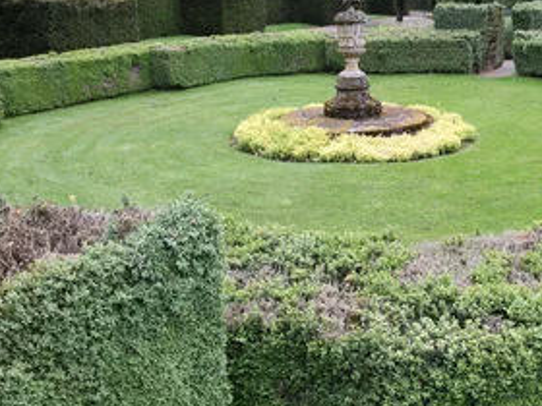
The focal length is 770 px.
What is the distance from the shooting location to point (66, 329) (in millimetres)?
3006

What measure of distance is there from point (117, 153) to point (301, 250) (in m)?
7.45

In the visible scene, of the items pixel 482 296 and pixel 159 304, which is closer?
pixel 159 304

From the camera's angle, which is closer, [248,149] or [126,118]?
[248,149]

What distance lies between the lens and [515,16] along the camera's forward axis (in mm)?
21564

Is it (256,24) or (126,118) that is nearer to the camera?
(126,118)

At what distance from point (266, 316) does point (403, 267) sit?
1111mm

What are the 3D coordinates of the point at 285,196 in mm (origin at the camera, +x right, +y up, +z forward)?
(188, 87, 9579)

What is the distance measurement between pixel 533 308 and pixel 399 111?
9.91 m

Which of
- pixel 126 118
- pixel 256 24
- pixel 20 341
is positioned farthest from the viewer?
pixel 256 24

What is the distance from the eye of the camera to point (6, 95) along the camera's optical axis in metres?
15.3

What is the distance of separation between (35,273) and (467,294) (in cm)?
239

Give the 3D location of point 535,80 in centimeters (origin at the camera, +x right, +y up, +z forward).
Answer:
(660, 307, 1860)

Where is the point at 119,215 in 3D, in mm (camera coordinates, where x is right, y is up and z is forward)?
(-740, -58, 3939)

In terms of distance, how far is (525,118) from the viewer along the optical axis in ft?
45.1

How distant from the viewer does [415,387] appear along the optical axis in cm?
385

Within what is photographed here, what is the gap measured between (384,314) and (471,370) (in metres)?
0.60

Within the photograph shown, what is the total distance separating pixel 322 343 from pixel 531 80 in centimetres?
1632

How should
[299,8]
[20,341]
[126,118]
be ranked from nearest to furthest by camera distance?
[20,341] < [126,118] < [299,8]

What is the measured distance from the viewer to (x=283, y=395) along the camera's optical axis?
4.23 meters

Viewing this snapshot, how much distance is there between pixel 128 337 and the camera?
3229mm

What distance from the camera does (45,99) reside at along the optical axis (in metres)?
16.0

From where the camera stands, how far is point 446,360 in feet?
12.7
